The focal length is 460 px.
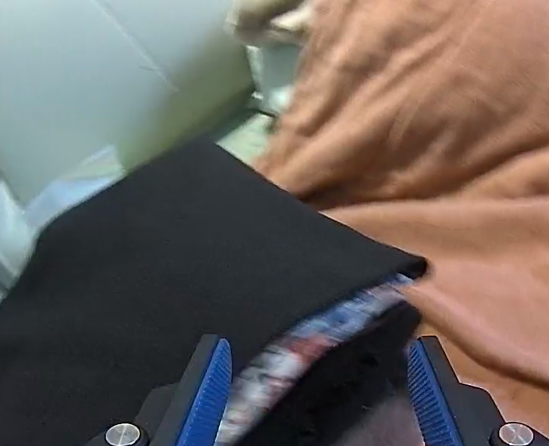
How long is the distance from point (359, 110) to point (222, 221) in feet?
0.469

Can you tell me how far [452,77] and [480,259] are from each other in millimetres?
158

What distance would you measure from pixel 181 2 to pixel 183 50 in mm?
72

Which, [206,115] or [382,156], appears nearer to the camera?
[382,156]

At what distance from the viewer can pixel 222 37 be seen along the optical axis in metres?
0.682

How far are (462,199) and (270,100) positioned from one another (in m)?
0.409

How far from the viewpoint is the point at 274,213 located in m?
0.281

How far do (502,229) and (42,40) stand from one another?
62.2 centimetres

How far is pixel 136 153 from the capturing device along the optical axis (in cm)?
69.2

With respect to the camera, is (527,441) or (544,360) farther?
(544,360)

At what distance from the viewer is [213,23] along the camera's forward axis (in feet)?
2.197

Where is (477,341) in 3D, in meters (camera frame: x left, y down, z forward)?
(-0.102, 0.060, 0.226)

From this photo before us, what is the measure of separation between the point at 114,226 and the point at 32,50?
0.418m

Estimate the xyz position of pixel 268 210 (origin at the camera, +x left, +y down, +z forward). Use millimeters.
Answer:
(3, -7, 284)

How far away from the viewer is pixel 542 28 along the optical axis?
1.136ft

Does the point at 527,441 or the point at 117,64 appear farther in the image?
the point at 117,64

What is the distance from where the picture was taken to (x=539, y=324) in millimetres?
211

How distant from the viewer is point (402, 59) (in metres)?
0.355

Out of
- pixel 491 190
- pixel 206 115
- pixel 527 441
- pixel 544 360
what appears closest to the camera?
pixel 527 441

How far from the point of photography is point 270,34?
57.3 centimetres

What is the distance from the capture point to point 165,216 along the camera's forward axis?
31.6 centimetres

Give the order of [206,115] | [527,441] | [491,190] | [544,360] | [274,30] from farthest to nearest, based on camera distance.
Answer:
[206,115] → [274,30] → [491,190] → [544,360] → [527,441]

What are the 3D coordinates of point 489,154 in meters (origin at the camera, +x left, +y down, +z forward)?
(-0.146, -0.048, 0.309)
